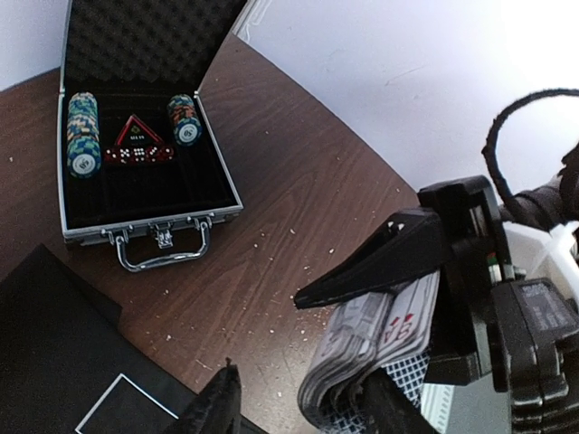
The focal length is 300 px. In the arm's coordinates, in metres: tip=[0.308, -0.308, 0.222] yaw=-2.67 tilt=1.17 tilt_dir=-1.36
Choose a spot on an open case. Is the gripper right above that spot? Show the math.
Open case: pixel (145, 193)
Where the gripper would land: (301, 381)
Offset right in the image ≈ -0.093 m
Offset up in the image ≈ 0.205 m
Image right, in the arm's axes = (cos(yaw), sin(yaw)) = (cos(-2.67), sin(-2.67)) = (-0.891, -0.454)
Image up, in the arm's axes = (-sin(yaw), cos(yaw)) = (0.454, -0.891)
Move = offset right * image right + offset up * image up = -0.093 * (-0.891, -0.454) + 0.205 * (0.454, -0.891) = (0.176, -0.140) m
New position = tip + move = (0.308, -0.308) + (0.176, -0.140) = (0.484, -0.448) m
Distance to move = sqrt(0.176^2 + (-0.140)^2) = 0.225 m
Lined up (within 0.02 m)? 0.225 >= 0.02, so no
